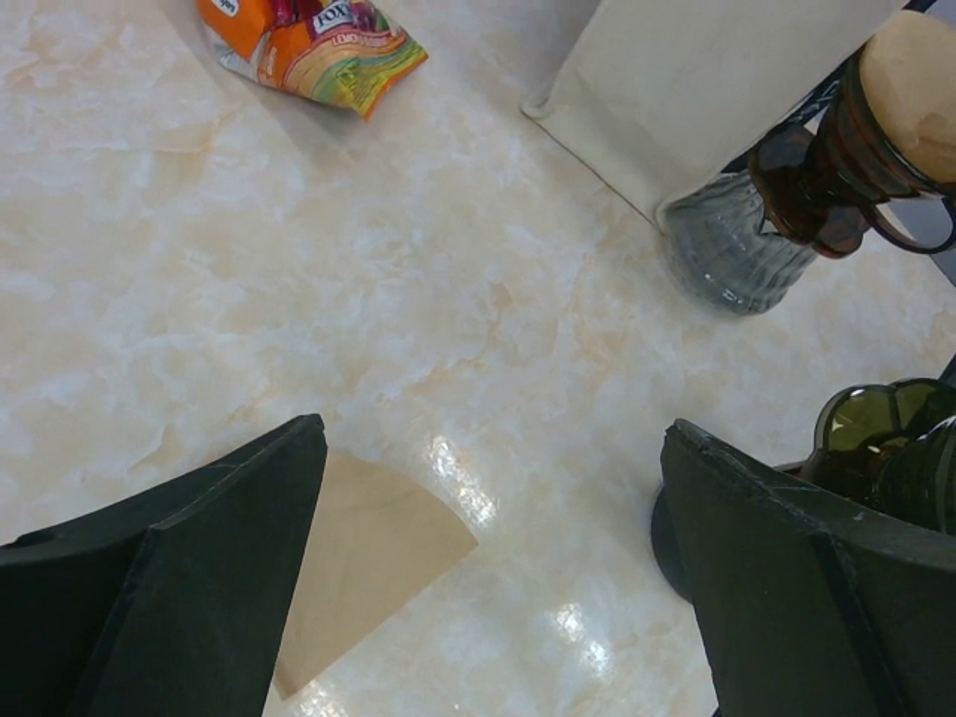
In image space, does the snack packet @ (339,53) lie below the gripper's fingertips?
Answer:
No.
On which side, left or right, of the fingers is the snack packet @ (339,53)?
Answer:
My answer: left.
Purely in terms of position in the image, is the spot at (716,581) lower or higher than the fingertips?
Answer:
In the image, the spot at (716,581) appears lower than the fingertips.
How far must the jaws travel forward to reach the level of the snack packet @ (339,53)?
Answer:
About 26.1cm along the axis.
